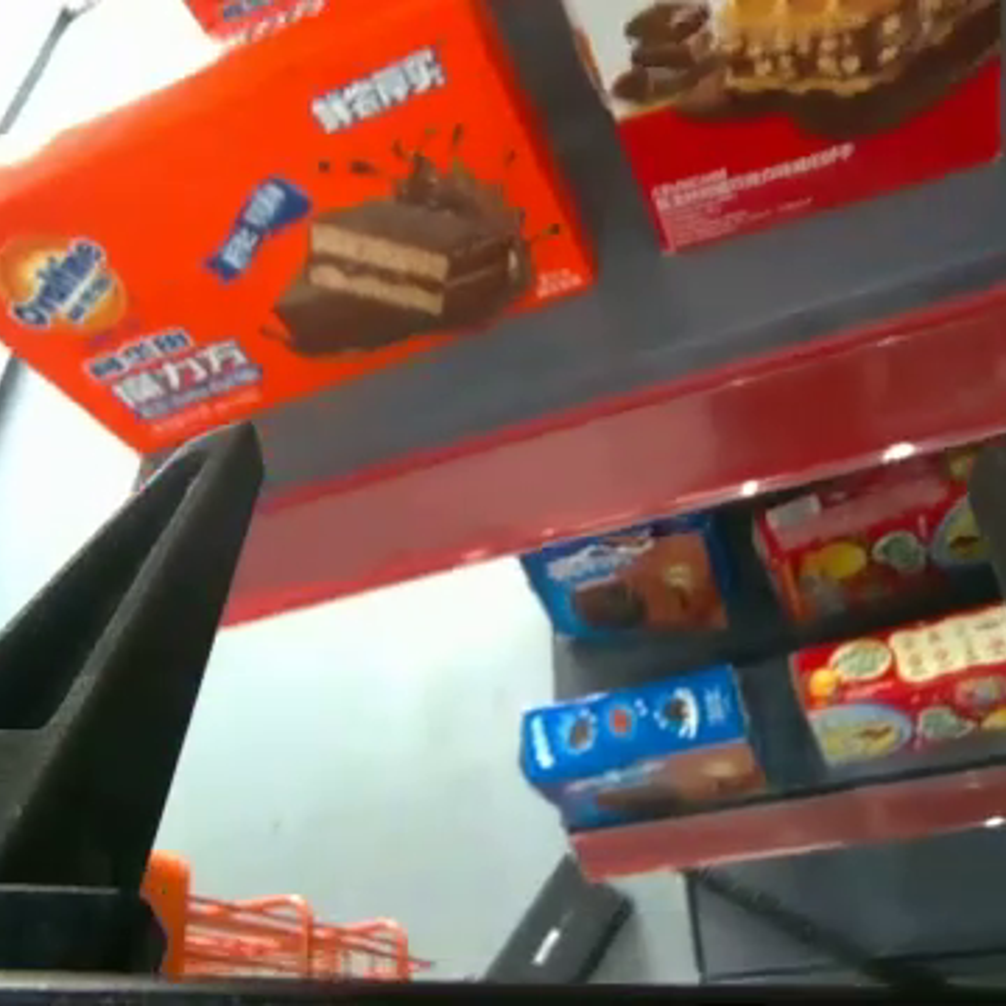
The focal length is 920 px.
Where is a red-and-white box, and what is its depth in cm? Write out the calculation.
Position in the image: (800, 107)
Edge pixels: (618, 125), (999, 125)
Size in the image = 999 - 618 = 381 px
Real size ≈ 10.0 cm
Depth = focal length * real size / size in the image = 920 * 10.0 / 381 = 24.1 cm
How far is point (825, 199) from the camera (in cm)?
25.6
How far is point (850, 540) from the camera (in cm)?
56.3
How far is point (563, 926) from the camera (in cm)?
103.8
